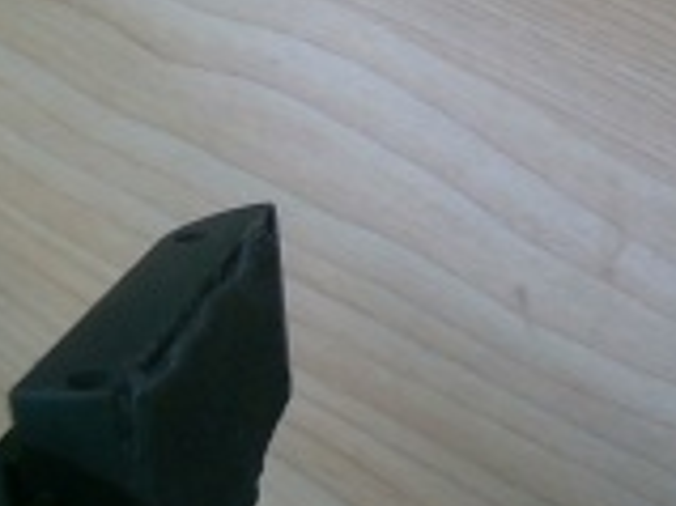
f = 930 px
<question>What's the camera's distance to the surface at column 486, row 474?</question>
<answer>~15.9 cm</answer>
<question>Does the surface at column 286, row 469 lie beyond 10 cm of the camera?</question>
<answer>yes</answer>
<question>the surface at column 116, row 82 further from lens than the surface at column 431, row 499</question>
<answer>yes</answer>
<question>What's the spatial distance between the surface at column 448, row 206 and the surface at column 116, row 82?</question>
<answer>~7.7 cm</answer>
<question>how much further is the surface at column 142, row 163 than the surface at column 567, row 350 from the cam</question>
<answer>~3.2 cm</answer>
<question>Depth reading at the surface at column 448, row 206?</question>
<answer>~18.1 cm</answer>
<question>Say how far the surface at column 486, row 474 is from the surface at column 286, row 469.</question>
<answer>~3.4 cm</answer>
